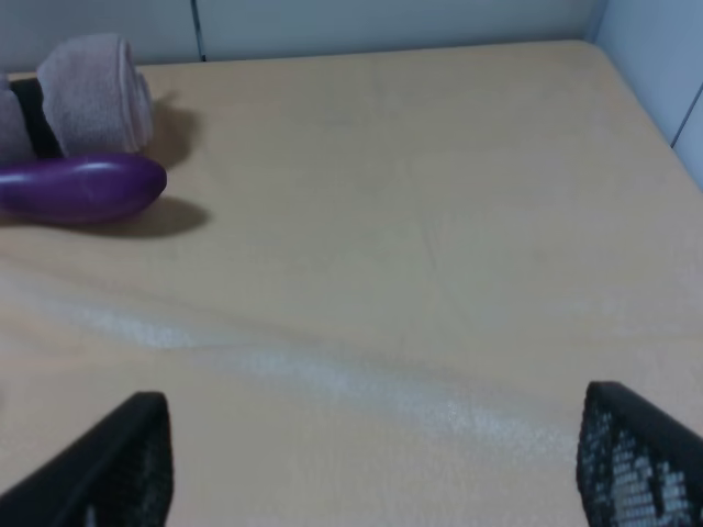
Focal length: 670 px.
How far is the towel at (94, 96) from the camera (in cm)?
49.9
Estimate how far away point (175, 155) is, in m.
0.585
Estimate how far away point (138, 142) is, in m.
0.546
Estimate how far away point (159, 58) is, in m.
0.704
